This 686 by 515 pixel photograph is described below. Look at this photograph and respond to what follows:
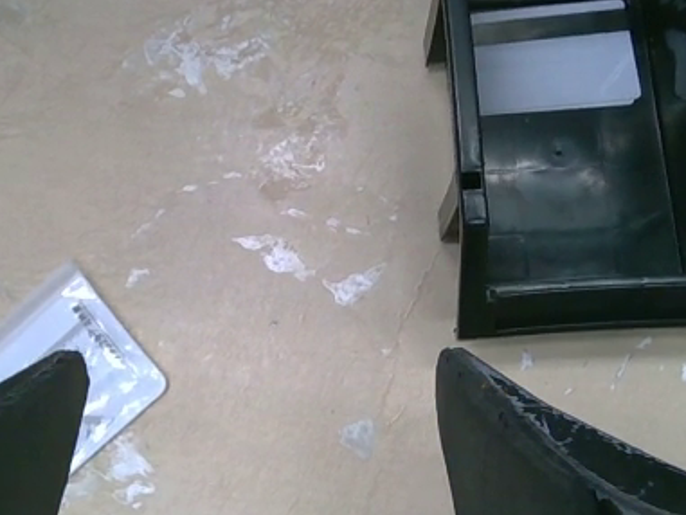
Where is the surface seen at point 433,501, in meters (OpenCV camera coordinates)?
(0.040, 0.110, 0.320)

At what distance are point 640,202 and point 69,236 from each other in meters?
0.281

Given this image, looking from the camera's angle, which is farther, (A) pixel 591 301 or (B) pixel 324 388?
(B) pixel 324 388

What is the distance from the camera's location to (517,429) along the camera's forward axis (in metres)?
0.099

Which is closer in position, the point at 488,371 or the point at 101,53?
the point at 488,371

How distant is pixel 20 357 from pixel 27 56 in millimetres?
164

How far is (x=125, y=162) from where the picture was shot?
356mm

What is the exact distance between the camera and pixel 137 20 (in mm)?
372

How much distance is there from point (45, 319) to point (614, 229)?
27.9 centimetres

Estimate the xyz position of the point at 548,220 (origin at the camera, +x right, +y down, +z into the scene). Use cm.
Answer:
(9.7, -1.8, 34.1)

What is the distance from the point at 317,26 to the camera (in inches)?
14.44

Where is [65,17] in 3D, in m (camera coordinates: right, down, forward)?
(-0.153, -0.133, 0.374)

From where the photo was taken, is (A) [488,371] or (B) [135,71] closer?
(A) [488,371]

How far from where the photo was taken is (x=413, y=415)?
328 millimetres

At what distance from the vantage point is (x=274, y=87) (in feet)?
1.185

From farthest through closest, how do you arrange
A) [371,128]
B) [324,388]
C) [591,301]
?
[371,128], [324,388], [591,301]

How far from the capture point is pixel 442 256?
0.341 metres

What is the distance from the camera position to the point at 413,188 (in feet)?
1.143

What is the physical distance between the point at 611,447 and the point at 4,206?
0.340 meters

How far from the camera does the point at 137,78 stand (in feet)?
1.199

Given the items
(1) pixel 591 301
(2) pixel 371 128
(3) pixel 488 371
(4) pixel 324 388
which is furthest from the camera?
(2) pixel 371 128

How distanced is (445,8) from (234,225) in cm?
14.3

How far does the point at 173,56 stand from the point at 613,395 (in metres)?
0.275
